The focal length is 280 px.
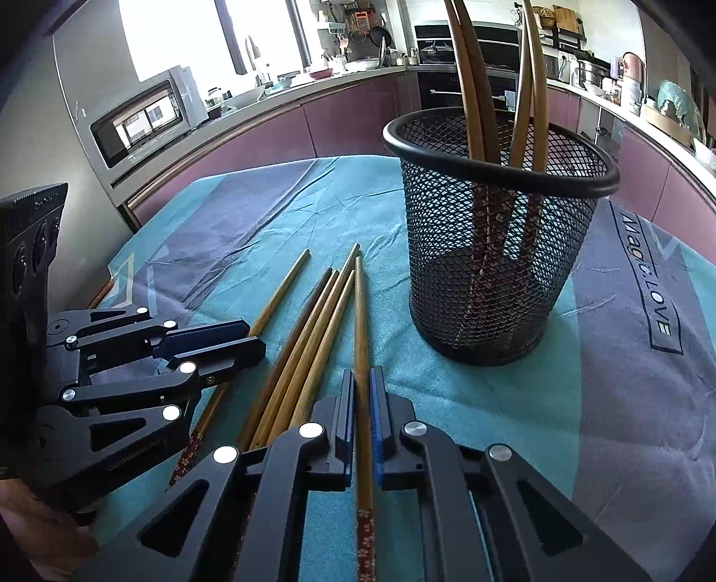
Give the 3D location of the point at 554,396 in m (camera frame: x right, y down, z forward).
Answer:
(0.092, 0.041, 0.102)

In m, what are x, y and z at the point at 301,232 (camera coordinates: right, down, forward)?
(-0.048, -0.063, 0.216)

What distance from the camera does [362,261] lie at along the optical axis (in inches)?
6.99

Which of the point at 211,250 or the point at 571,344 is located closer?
the point at 571,344

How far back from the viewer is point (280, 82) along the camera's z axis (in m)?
1.14

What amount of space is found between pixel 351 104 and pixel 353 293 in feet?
4.44

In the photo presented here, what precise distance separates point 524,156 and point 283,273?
0.16 meters

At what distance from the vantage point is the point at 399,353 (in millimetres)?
134

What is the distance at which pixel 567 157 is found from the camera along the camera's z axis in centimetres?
8.0

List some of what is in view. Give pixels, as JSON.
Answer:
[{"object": "blown-out window", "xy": [179, 40]}]

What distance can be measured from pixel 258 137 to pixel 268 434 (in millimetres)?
864

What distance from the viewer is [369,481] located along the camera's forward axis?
9.5 cm

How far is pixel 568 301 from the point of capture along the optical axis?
0.13 m

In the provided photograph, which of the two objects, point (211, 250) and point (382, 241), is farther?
point (211, 250)

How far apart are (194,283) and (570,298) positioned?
280 millimetres

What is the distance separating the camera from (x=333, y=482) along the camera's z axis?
66 millimetres

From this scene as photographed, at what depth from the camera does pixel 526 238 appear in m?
0.07

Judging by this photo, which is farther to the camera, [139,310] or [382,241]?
[382,241]
